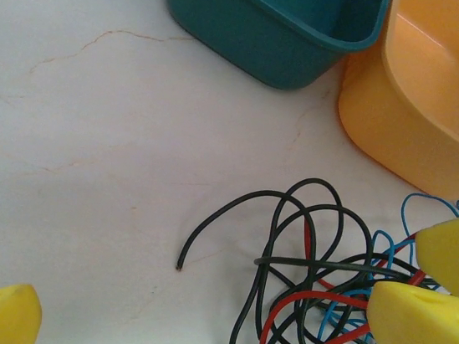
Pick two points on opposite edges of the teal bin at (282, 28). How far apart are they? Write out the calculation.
True size ≈ 13.2 cm
Edges: (190, 33), (379, 33)
Size in the image = 379 - 190 = 189 px
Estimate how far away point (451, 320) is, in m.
0.068
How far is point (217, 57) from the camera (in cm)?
25.4
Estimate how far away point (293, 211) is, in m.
0.224
